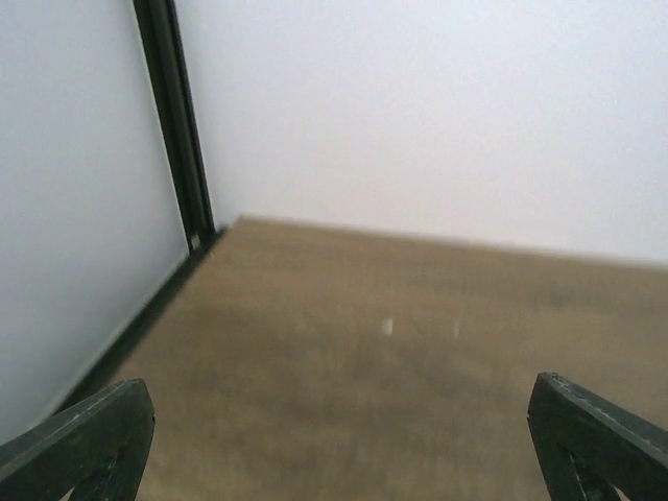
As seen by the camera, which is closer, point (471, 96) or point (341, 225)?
point (471, 96)

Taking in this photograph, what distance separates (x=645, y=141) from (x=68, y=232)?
1.800 feet

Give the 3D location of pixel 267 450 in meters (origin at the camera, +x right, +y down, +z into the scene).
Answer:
(-0.049, 0.136, 0.281)

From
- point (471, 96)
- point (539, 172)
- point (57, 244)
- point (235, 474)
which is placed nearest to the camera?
point (235, 474)

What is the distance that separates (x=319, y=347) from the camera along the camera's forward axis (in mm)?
360

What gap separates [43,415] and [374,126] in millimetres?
416

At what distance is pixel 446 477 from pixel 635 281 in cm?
32.7

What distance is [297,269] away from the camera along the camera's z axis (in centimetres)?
45.1

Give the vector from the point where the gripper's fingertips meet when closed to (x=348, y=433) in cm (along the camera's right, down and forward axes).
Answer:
(0.6, 9.4, 19.7)

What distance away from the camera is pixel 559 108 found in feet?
1.30

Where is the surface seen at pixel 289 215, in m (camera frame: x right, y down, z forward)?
(-0.064, -0.050, 0.536)

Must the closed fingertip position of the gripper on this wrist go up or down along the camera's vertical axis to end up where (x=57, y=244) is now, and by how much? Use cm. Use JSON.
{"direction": "up", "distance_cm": 4.3}

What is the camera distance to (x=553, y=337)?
371 mm

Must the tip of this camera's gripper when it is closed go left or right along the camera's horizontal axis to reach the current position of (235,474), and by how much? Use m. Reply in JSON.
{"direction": "left", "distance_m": 0.069}

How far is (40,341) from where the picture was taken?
336mm

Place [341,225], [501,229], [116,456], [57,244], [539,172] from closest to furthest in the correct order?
1. [116,456]
2. [57,244]
3. [539,172]
4. [501,229]
5. [341,225]

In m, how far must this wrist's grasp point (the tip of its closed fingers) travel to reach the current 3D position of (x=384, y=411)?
0.23

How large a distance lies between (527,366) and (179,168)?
435 mm

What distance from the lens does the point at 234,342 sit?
36.2 centimetres

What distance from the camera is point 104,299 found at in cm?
40.9

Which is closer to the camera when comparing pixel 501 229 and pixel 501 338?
pixel 501 338

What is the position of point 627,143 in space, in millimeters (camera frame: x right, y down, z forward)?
(289, -111, 404)

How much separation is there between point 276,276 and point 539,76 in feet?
1.07

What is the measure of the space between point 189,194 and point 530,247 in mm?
429

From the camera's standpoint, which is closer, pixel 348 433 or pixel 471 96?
pixel 348 433

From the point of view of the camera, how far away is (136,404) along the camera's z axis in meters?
0.09

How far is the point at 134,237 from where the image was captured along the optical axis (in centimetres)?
44.2
